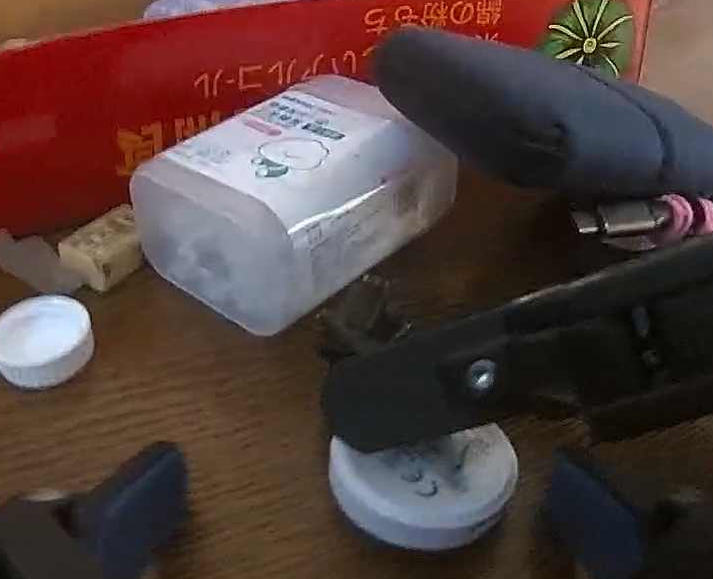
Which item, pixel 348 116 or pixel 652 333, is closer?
pixel 652 333

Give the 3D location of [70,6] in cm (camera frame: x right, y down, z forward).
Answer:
(-17.5, -17.2, 41.1)

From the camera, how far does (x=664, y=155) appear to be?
207 mm

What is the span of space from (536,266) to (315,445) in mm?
102

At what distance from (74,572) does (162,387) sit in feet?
0.38

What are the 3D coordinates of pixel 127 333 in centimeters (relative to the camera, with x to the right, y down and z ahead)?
(-6.7, 1.3, 21.1)

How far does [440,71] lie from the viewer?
0.18 m

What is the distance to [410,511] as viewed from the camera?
145 mm

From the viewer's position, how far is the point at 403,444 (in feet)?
0.45

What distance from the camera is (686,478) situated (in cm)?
16.7

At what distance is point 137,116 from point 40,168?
38 mm

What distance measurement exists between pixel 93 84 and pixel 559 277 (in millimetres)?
164

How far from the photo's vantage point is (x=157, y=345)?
20.7cm

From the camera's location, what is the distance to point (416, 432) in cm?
13.3

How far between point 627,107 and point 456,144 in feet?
0.19

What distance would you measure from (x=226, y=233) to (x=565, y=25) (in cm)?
18.4

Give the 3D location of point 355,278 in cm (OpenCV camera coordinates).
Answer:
(0.0, -0.3, 23.0)

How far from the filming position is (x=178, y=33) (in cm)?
23.2

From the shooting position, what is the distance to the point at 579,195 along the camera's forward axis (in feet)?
0.68

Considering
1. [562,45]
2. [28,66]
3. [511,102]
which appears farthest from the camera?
[562,45]

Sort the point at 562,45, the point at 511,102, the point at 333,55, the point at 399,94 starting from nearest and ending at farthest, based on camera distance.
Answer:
1. the point at 511,102
2. the point at 399,94
3. the point at 333,55
4. the point at 562,45

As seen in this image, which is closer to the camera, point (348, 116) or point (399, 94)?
point (399, 94)

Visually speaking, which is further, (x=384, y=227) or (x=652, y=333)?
(x=384, y=227)
